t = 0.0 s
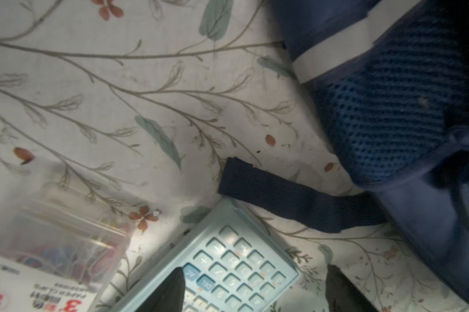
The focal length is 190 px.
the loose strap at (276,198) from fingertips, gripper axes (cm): right by 1.6; up by 1.6; forward by 4.0
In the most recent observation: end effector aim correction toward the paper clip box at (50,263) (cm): left by 9.2; up by 1.2
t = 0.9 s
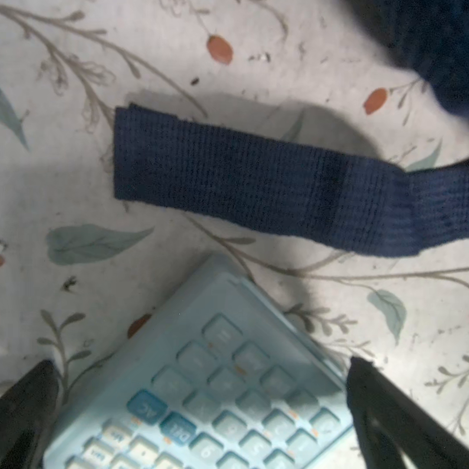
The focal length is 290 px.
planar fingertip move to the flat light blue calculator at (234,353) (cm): right by 1.2; up by 0.9
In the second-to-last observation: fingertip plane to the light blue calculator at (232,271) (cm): 2.3
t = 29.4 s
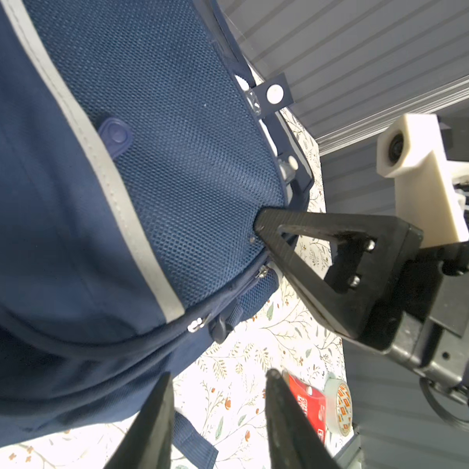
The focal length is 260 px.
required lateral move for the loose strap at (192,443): left
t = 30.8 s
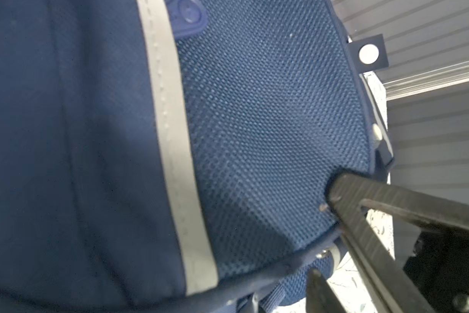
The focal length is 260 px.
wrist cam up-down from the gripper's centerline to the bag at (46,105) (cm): up by 6.7
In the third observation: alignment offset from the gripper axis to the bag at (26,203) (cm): left by 6.3; up by 5.7
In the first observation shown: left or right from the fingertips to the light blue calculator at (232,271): left
